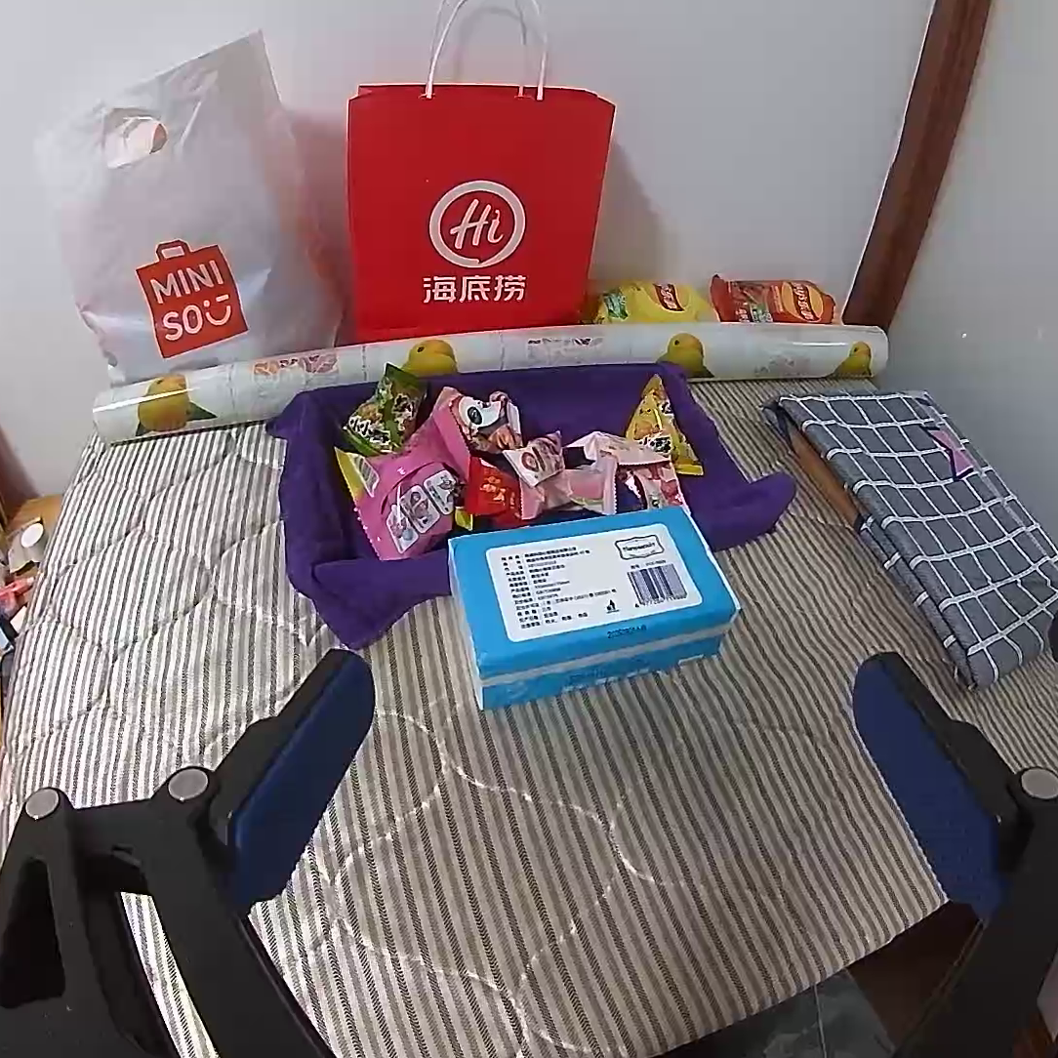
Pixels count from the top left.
Question: What does the box near (x=566, y=605) measure across, in inches?
Answer: That'd be about 3.8 in.

Question: What's the z-distance of the purple towel from the camera, in inches?
Answer: The camera is 13.3 in from the purple towel.

Question: Which sits closer to the camera, the red paper bag near (x=474, y=186) or the white plastic bag near (x=176, y=186), in this frame?
Answer: The closer one is the white plastic bag.

